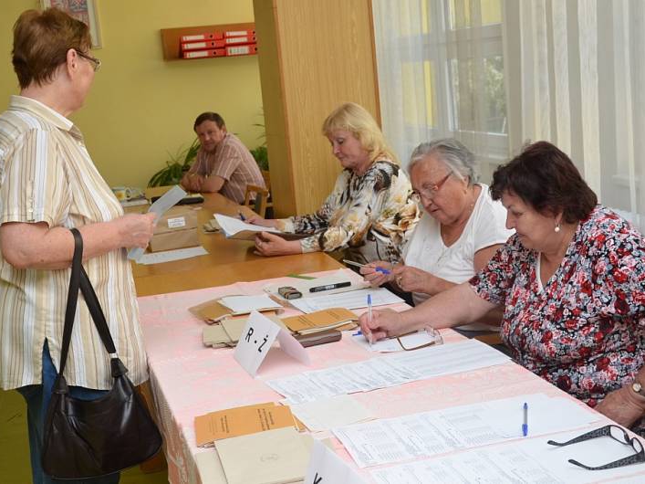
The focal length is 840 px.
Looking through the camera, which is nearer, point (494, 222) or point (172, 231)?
point (494, 222)

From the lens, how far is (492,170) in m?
3.98

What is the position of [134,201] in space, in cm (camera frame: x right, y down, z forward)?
(-144, -31, 637)

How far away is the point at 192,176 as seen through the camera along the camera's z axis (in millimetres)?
6806

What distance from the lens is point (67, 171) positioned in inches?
80.4

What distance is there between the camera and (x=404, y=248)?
3396 mm

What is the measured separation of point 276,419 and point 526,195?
915 millimetres

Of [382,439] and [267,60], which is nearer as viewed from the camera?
[382,439]

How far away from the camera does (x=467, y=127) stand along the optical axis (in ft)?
13.5

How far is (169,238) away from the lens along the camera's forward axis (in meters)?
4.21

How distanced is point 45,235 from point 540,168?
49.8 inches

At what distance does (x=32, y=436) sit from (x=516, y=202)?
153cm

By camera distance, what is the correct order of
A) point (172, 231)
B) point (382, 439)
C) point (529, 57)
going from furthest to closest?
point (172, 231) > point (529, 57) > point (382, 439)

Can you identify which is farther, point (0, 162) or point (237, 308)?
point (237, 308)

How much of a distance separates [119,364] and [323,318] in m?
0.72

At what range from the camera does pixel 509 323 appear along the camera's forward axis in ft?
7.86

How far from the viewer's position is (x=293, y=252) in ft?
12.6

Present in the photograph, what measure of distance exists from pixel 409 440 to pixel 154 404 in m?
0.95

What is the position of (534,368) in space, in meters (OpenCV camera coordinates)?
(0.59, 0.35, 2.33)

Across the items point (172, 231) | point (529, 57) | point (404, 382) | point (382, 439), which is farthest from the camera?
point (172, 231)

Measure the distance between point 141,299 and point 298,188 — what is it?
5.41 ft

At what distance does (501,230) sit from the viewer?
2.91 m

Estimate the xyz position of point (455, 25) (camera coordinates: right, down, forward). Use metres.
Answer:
(0.64, -1.05, 4.05)
